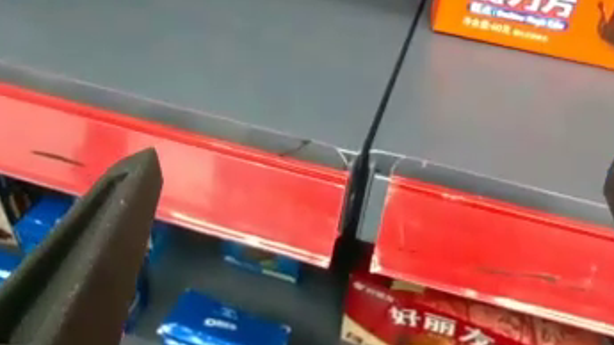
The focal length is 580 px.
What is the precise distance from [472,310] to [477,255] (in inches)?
11.79

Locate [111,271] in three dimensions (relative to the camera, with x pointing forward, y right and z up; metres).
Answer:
(0.097, -0.032, -0.016)

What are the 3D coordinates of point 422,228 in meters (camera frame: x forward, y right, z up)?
(0.197, 0.040, -0.020)

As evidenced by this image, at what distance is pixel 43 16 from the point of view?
0.261m

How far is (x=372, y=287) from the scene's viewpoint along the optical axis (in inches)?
19.34

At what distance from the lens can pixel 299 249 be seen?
213mm

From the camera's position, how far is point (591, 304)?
18.8 centimetres

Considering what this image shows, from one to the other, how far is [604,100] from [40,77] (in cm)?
22.5

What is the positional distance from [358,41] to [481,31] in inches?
2.18

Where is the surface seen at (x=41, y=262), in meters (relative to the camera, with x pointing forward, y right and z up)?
(0.089, -0.040, -0.014)

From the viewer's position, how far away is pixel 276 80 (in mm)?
233

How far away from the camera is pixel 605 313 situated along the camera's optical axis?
0.614ft

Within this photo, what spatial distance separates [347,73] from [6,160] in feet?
0.466

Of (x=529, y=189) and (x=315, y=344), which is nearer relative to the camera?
(x=529, y=189)

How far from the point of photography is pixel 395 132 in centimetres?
21.0

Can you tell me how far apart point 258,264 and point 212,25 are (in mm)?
377

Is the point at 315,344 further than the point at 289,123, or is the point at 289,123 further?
the point at 315,344

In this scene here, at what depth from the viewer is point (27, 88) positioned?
0.232 metres

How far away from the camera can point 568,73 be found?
244 millimetres

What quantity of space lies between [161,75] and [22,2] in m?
0.090
